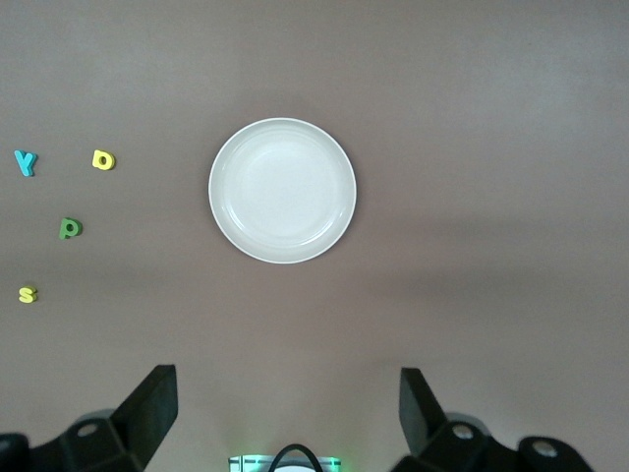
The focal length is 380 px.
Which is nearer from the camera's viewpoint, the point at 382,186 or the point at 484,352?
the point at 382,186

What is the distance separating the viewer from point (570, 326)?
60.4 cm

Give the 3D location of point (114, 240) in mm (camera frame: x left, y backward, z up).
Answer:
(297, -554, -4)

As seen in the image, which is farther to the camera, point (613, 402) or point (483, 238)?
point (613, 402)

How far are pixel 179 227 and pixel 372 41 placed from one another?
0.366 m

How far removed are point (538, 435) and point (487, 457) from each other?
720 millimetres

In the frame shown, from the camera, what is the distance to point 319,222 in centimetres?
54.5

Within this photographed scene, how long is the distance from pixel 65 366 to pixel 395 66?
0.680 metres

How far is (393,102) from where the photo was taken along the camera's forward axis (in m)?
0.506

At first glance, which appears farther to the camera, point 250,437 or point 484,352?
point 250,437

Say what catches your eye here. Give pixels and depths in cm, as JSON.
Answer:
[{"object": "beige plate", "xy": [282, 191], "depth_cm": 53.3}]

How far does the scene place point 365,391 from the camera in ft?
2.078

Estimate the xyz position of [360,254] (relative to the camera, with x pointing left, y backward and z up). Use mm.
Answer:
(-64, -565, -25)

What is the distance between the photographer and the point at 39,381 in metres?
0.618

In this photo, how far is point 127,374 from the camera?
0.619 meters

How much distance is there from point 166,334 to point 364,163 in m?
0.403

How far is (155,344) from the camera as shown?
0.604 metres

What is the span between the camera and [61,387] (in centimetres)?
62.3
